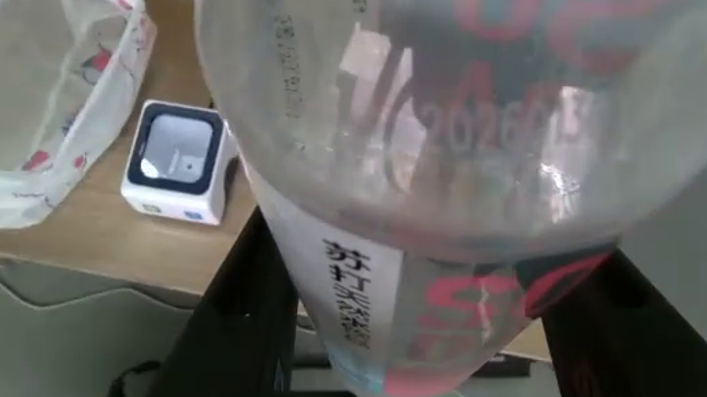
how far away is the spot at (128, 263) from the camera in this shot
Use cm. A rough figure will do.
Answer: approx. 49 cm
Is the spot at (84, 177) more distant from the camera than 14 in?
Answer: yes
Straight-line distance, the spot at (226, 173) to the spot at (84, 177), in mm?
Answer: approx. 154 mm
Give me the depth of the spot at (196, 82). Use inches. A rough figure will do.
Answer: approx. 22 in
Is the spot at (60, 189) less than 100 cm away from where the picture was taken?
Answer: yes
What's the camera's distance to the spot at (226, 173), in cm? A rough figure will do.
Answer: approx. 53 cm
